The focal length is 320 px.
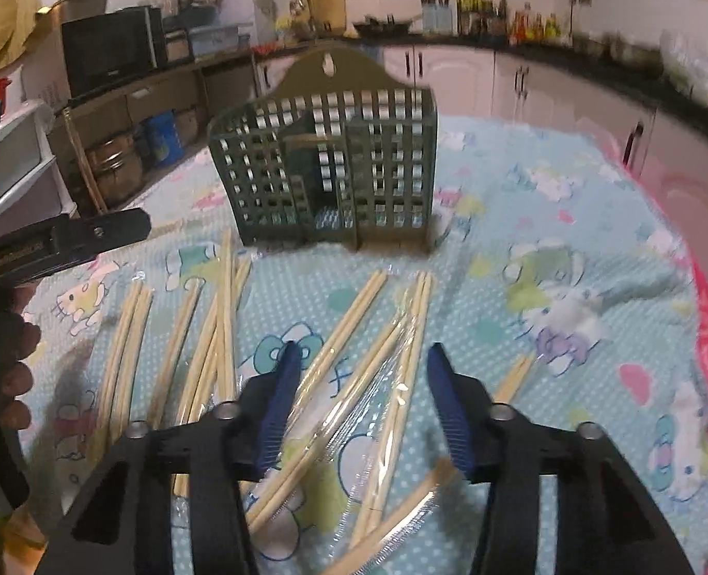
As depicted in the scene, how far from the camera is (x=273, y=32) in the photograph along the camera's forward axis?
157.2cm

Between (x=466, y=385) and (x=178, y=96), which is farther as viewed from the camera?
(x=178, y=96)

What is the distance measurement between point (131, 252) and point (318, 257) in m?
0.234

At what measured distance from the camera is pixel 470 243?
253 millimetres

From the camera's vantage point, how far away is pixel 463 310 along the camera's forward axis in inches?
8.15

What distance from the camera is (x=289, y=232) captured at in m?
0.280

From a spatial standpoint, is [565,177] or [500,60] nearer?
[565,177]

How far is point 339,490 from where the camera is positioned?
0.134 m

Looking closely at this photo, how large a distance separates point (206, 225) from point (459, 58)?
5.014 feet

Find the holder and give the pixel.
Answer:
(326, 160)

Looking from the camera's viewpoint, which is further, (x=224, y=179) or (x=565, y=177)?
(x=565, y=177)

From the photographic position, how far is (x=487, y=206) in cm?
29.7

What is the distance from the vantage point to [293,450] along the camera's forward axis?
0.151 m

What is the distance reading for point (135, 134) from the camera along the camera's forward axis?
748 millimetres

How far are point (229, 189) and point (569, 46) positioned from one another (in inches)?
49.83

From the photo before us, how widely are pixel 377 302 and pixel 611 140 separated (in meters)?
0.649

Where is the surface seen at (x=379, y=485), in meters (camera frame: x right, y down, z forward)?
(0.011, 0.098, 0.135)

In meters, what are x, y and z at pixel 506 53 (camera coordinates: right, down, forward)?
(0.668, -1.029, 0.998)
